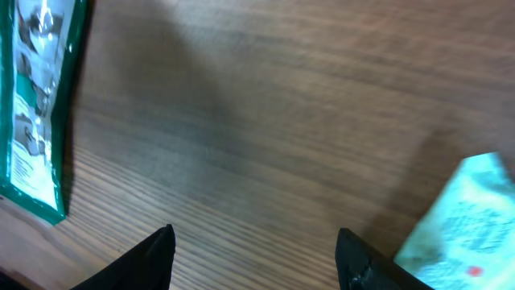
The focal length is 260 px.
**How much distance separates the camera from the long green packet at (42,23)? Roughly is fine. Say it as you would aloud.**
Nineteen centimetres.

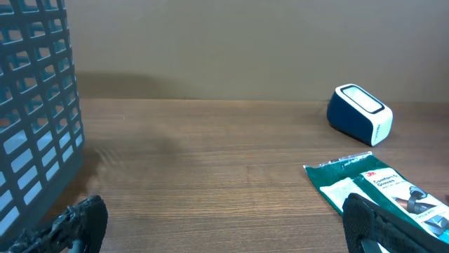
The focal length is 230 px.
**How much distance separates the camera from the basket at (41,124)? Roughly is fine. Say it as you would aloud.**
Twenty-six centimetres.

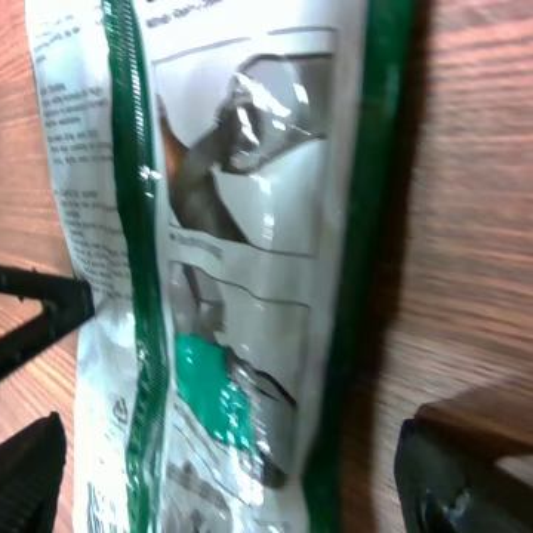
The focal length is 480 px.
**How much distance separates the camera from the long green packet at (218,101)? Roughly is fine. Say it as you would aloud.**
Ten centimetres.

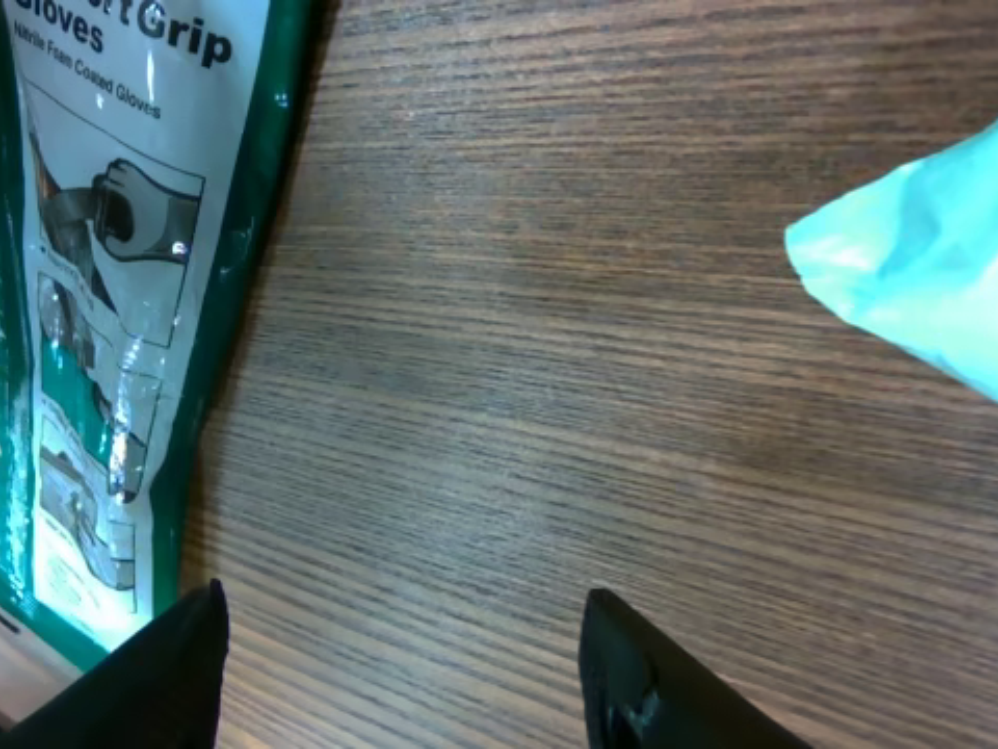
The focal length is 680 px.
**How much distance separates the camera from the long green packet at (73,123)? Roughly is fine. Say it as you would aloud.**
Thirteen centimetres.

